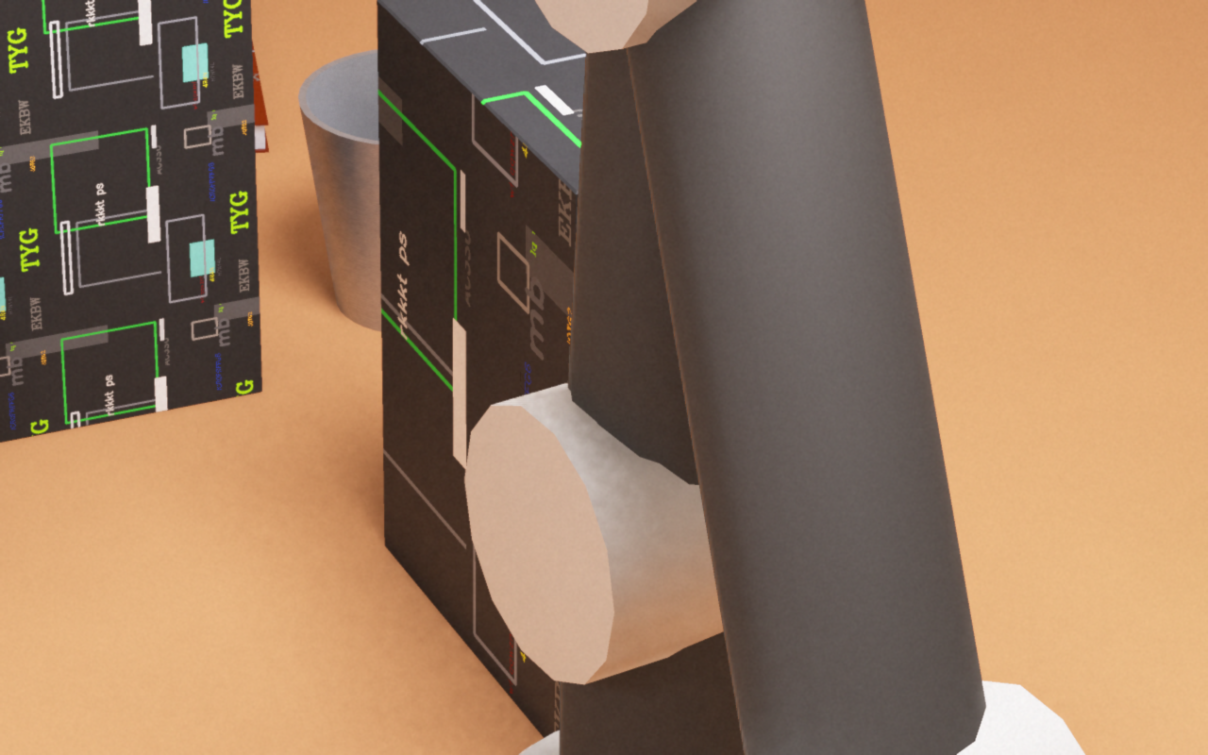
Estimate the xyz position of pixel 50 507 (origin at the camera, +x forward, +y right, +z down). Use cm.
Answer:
(168.5, -20.6, 4.8)

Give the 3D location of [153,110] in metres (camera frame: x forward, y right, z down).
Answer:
(1.683, -0.168, -0.099)

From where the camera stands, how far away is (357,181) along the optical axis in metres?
1.762

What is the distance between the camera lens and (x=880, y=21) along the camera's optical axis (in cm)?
206.0

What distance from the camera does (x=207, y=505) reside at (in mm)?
1688

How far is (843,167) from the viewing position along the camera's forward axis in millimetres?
1247

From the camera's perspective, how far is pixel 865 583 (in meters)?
1.233

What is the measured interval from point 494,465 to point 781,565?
0.593 ft

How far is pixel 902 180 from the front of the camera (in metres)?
1.923

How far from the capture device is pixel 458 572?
1599 mm

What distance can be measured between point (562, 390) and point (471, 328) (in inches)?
6.20

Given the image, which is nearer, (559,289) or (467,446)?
(559,289)

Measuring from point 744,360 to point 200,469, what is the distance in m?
0.507

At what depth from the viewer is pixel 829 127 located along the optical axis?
1247 millimetres

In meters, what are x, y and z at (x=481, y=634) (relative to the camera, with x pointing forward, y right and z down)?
(1.590, -0.043, 0.090)

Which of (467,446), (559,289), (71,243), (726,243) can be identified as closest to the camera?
(726,243)

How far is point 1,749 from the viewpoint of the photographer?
1548 millimetres

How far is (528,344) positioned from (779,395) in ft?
0.870

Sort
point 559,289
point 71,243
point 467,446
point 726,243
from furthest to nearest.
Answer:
point 71,243, point 467,446, point 559,289, point 726,243

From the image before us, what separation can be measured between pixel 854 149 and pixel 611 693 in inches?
9.22

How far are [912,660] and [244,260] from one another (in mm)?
556

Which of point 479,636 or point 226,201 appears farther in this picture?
point 226,201

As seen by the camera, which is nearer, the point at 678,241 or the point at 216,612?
the point at 678,241
